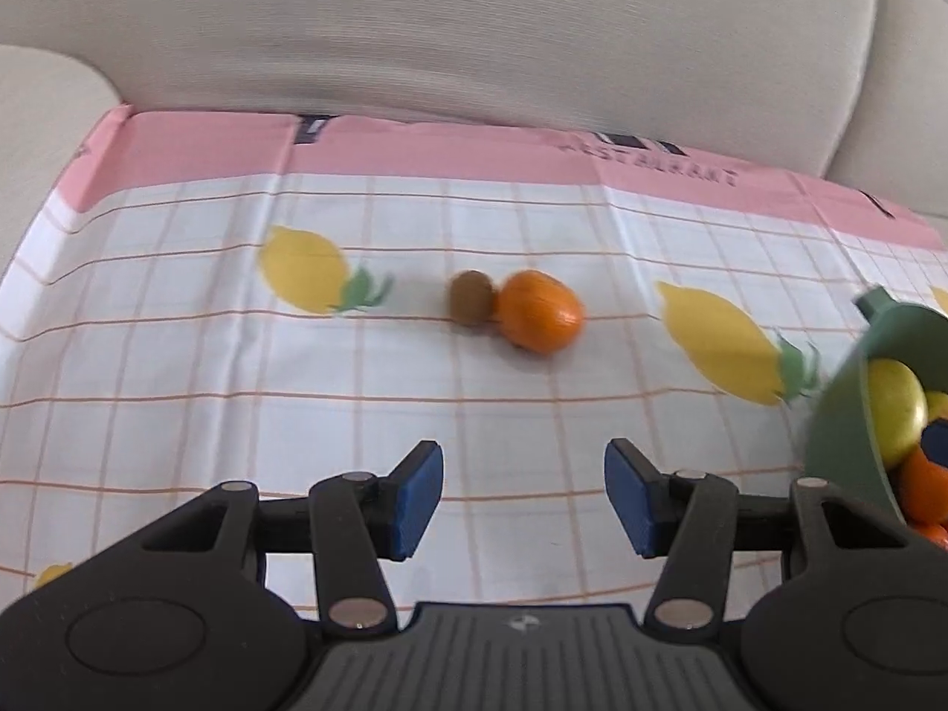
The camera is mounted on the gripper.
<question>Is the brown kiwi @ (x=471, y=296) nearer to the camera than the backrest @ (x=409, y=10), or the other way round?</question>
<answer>The brown kiwi.</answer>
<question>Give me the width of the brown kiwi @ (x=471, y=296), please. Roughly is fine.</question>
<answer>1 in.</answer>
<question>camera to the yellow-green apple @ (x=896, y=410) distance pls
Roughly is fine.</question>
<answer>10 in.</answer>
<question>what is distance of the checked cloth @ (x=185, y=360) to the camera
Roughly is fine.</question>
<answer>10 in.</answer>
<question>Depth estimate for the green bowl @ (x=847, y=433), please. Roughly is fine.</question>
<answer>9 in.</answer>
